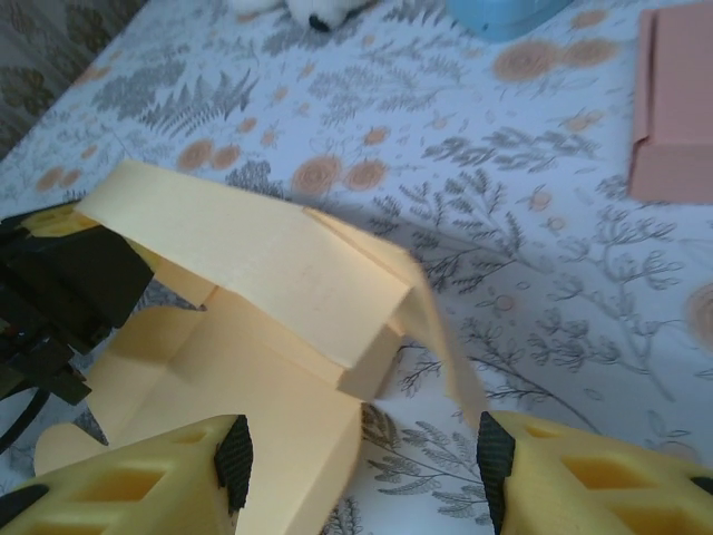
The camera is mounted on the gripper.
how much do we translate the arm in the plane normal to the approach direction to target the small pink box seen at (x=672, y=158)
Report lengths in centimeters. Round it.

right: 14 cm, then up: 3 cm

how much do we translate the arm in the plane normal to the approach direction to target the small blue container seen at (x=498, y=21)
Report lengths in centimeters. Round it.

right: 10 cm, then up: 10 cm

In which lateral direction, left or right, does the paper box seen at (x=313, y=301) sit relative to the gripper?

left

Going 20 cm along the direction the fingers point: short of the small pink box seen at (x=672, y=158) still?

no

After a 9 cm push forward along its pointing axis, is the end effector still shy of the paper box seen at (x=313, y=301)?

no

